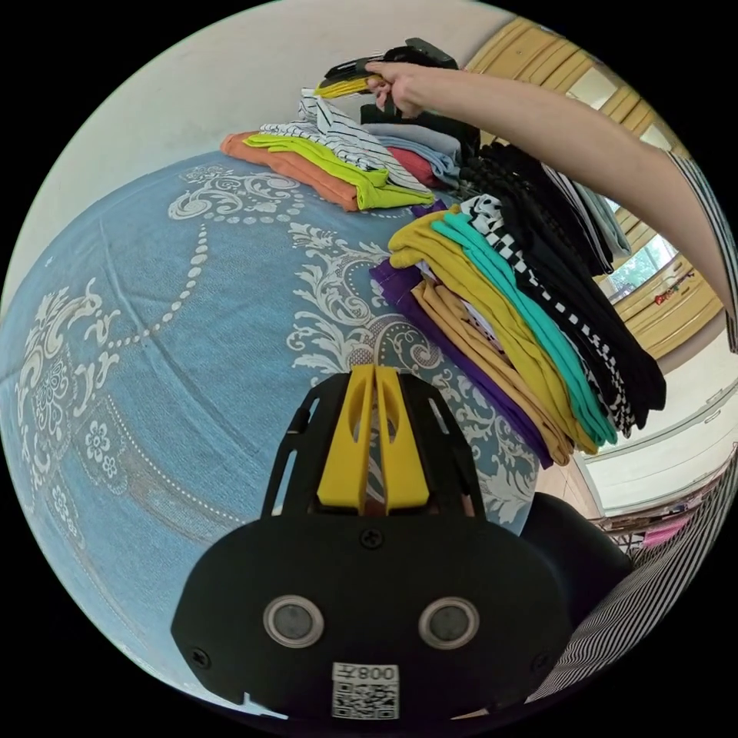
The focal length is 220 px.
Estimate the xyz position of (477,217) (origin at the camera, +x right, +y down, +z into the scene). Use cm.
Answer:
(12.3, -18.5, 19.4)

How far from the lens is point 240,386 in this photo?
0.167 metres

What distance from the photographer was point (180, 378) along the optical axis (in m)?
0.147

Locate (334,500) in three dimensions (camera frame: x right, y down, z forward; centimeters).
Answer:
(-1.2, 4.0, 6.1)

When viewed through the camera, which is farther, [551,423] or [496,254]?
[551,423]

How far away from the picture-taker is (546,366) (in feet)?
0.716

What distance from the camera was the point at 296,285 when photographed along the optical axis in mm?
226

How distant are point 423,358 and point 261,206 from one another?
0.360 m

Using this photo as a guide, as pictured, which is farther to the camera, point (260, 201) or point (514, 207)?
point (260, 201)

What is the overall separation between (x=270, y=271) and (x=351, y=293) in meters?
0.102

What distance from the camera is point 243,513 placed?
13.0 cm

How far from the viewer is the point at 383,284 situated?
0.855 feet

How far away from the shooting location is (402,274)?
0.269m

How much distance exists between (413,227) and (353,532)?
0.325m

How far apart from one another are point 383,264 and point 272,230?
17.1 centimetres

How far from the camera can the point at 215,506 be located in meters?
0.123

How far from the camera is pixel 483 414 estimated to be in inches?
10.01

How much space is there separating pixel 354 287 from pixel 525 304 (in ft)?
0.670

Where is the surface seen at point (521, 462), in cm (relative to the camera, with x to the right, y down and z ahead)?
(21.1, 12.3, 24.8)

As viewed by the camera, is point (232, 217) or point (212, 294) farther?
point (232, 217)

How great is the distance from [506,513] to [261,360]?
0.331m
